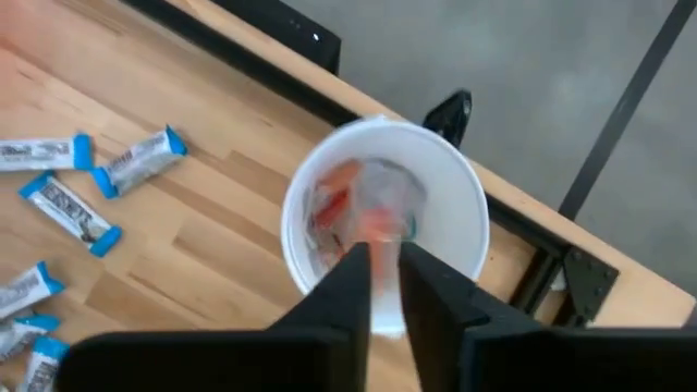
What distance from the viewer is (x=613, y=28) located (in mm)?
1285

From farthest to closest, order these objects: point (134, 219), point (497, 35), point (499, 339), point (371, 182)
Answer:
point (497, 35)
point (134, 219)
point (371, 182)
point (499, 339)

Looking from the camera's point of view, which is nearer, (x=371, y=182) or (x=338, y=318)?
(x=338, y=318)

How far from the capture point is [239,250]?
1.161ft

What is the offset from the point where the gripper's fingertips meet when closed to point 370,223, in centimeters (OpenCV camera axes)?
(0.3, 0.7, 21.0)

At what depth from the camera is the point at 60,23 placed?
33.7 cm

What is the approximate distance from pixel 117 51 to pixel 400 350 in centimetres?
41.2

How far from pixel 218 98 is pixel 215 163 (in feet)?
0.21

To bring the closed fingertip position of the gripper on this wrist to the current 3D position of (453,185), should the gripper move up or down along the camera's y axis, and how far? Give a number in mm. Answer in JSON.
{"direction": "up", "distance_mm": 26}

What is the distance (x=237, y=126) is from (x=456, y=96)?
0.22 m

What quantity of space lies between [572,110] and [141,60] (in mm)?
1381

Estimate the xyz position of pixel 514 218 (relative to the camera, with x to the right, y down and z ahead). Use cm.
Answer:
(16.2, 2.3, 36.1)

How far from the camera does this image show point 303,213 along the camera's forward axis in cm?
26.6

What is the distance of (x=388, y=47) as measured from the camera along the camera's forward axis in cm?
122.6

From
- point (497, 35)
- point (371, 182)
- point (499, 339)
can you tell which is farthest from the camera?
point (497, 35)

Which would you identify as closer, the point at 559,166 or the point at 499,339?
the point at 499,339

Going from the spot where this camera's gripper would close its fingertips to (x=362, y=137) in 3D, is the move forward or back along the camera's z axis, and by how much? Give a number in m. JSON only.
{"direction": "forward", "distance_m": 0.144}

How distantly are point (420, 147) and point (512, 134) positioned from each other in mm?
1148

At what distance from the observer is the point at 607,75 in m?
1.29

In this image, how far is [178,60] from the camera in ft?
1.13

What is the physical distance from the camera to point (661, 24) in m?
1.30

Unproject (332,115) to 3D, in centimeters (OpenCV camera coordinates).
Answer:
(-2.3, -7.9, 35.0)

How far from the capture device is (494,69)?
125.4cm

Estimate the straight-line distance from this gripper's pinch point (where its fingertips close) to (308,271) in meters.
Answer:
0.16

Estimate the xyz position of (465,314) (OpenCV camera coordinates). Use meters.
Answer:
(0.020, 0.021, 0.063)

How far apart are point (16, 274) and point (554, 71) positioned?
59.00 inches
